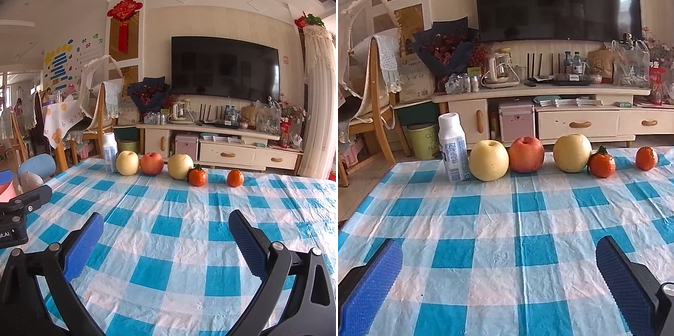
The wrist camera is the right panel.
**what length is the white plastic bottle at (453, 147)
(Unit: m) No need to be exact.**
I make the white plastic bottle at (453, 147) about 0.14 m.

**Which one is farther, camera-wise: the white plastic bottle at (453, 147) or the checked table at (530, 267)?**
The white plastic bottle is farther.

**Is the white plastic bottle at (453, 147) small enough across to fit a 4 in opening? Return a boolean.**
True

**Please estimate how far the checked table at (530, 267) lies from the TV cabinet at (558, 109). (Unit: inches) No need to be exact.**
Roughly 51 in.

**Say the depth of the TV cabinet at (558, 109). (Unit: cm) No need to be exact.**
Roughly 144 cm from the viewpoint.

